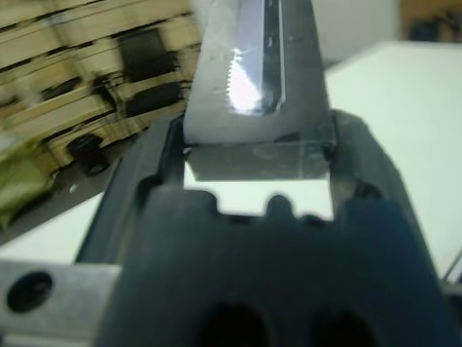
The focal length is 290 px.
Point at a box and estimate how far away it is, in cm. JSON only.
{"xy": [259, 123], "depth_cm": 10.0}
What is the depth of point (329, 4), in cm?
300.4
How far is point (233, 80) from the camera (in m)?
0.112
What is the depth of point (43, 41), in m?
2.425
